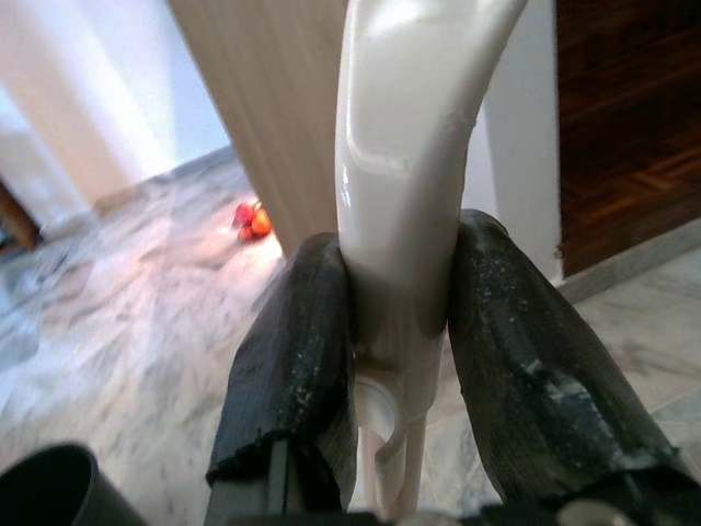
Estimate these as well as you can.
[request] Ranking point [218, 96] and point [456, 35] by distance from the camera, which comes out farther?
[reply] Point [218, 96]
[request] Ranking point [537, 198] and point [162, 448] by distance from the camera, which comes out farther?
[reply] Point [162, 448]
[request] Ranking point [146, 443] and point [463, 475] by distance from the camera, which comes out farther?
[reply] Point [146, 443]
